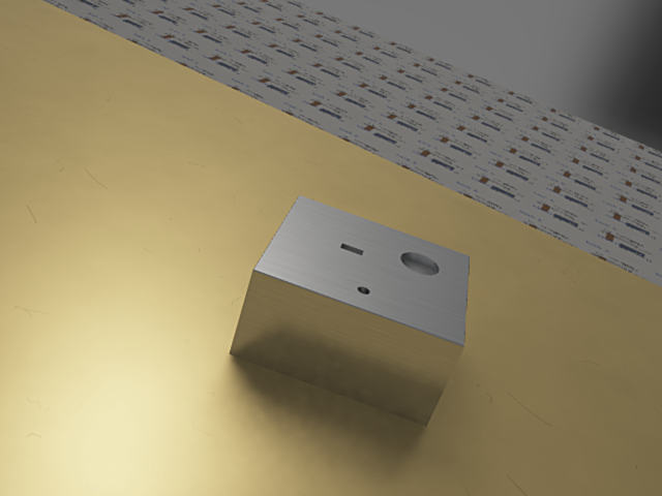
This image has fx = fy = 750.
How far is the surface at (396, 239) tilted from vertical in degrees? 90
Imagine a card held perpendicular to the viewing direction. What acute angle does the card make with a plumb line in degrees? 28
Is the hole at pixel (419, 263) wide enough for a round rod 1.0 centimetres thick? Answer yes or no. yes
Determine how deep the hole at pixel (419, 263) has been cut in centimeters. 0.5
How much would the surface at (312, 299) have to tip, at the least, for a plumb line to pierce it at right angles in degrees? 90
